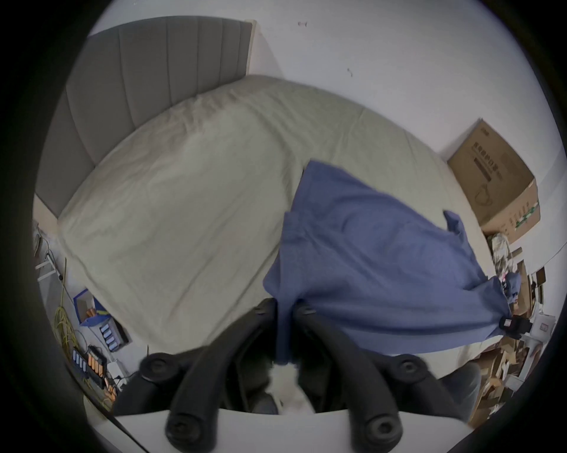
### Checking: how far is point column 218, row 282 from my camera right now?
roughly 0.175m

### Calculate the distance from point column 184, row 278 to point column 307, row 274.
roughly 0.146m

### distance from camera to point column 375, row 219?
roughly 0.271m

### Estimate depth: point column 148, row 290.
roughly 0.147m

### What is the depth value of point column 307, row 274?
roughly 0.195m

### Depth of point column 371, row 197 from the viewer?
roughly 0.302m

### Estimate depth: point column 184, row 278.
roughly 0.167m

